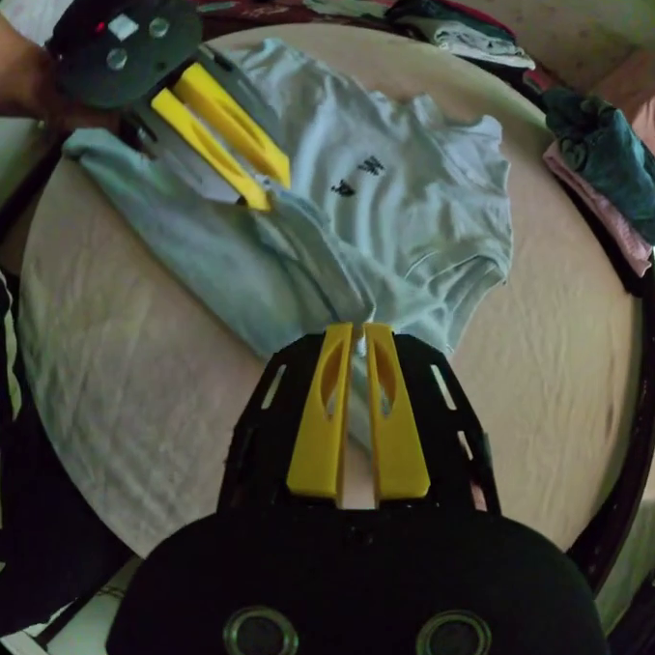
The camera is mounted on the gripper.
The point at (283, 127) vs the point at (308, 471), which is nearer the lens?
point at (308, 471)
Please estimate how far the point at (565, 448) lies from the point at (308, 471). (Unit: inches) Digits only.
11.7
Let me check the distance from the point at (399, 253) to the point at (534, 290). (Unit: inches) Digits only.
6.5
